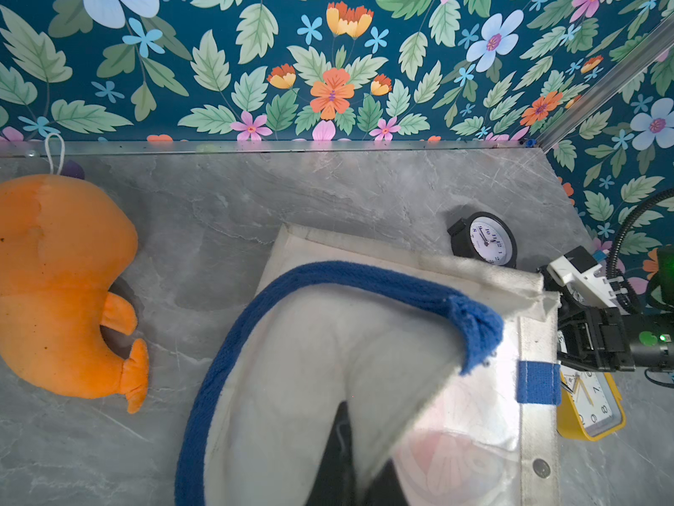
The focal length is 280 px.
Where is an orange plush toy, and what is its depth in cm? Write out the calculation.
Location: (54, 280)
Opposite edges: (60, 175), (60, 394)
Size in the image = 394 - 175 = 219 px
Physical size ≈ 19.0 cm
Distance from the camera = focal length · physical size / size in the image = 280 · 19.0 / 219 = 24.3 cm
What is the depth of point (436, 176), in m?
0.556
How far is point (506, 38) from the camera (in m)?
0.448
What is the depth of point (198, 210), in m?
0.384
